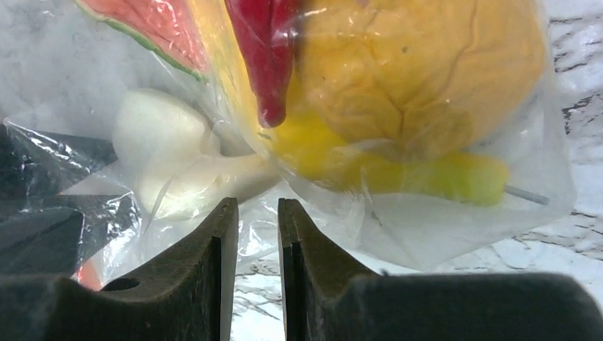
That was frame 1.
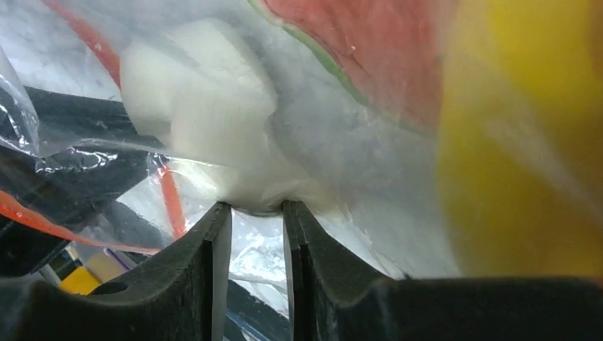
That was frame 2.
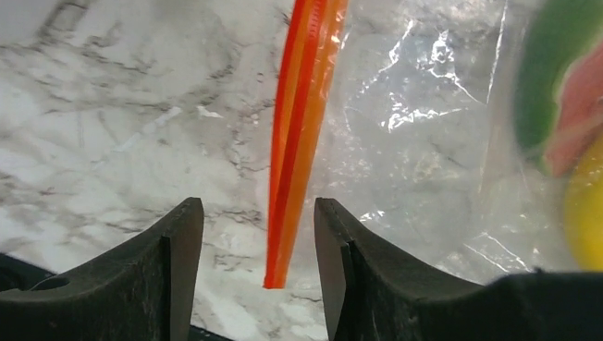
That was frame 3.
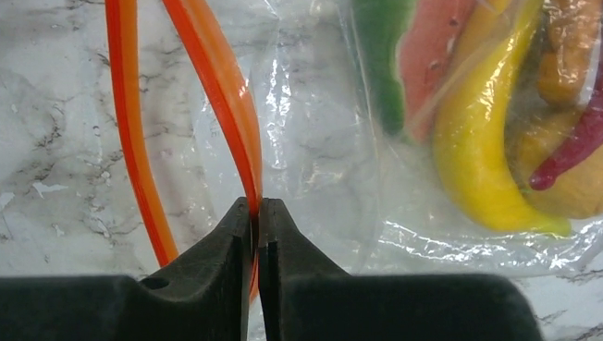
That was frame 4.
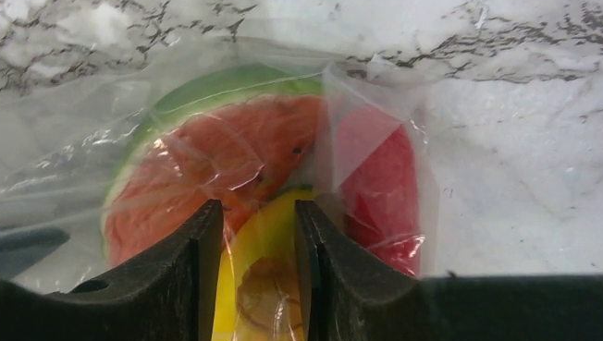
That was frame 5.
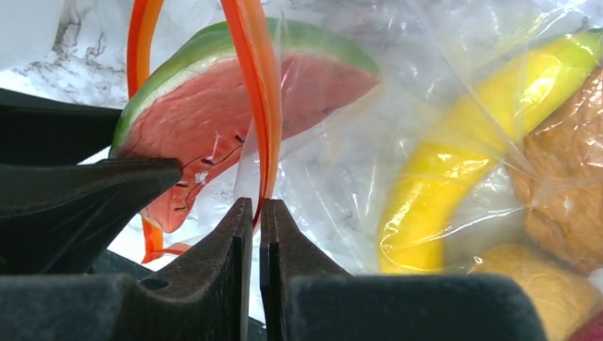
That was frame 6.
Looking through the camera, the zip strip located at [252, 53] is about 12.7 cm away.
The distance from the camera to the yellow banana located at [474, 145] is 18.7 cm.
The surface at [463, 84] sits 19.4 cm from the camera.
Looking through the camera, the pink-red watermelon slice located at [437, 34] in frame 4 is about 20.6 cm away.
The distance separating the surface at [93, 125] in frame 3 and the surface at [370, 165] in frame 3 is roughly 19.3 cm.
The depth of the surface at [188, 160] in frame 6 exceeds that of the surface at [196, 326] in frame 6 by 13.6 cm.
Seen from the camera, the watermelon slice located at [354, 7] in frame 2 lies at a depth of 11.8 cm.
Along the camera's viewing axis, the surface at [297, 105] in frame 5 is 14.3 cm out.
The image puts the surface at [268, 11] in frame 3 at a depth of 22.6 cm.
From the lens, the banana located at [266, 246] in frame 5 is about 15.0 cm away.
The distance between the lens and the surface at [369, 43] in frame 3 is 22.3 cm.
